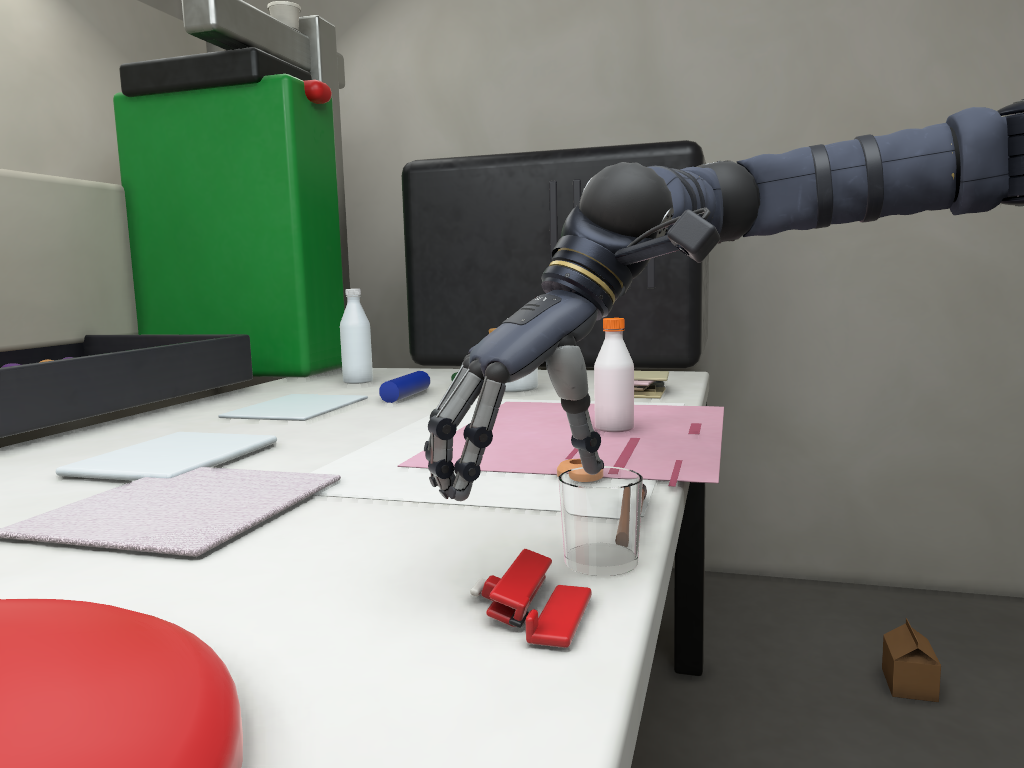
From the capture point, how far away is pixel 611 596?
573mm

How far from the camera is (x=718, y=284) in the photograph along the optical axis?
2.355m

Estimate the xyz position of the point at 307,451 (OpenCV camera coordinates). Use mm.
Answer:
(-294, 97, 1081)

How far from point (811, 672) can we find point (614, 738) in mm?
1694

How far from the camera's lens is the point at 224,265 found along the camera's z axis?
1887 mm

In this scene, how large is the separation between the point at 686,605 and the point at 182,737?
5.354 feet

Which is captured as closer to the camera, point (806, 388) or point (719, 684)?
point (719, 684)

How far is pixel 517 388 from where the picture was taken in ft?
5.120

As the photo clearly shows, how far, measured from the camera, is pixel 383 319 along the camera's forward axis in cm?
269.5

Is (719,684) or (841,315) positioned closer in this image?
(719,684)

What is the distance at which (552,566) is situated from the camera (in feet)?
2.081

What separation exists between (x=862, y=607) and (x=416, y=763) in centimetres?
216.7

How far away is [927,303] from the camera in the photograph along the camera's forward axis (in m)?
2.198

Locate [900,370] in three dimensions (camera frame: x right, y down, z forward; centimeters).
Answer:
(116.1, -4.0, 224.5)

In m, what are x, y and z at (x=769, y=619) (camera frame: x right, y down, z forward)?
(0.735, 0.672, 2.145)

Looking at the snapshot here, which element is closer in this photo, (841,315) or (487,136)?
(841,315)

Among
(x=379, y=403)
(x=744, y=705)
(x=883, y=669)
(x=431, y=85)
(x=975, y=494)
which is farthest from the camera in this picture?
(x=431, y=85)

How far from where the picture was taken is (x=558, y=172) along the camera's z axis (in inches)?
72.75

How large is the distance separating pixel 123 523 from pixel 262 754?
439 mm

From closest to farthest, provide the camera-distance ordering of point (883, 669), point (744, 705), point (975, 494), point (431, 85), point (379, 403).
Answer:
1. point (379, 403)
2. point (744, 705)
3. point (883, 669)
4. point (975, 494)
5. point (431, 85)

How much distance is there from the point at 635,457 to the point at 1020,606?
1.871 metres

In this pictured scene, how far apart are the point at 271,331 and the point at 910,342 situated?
5.959 ft

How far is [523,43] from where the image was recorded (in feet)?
7.922
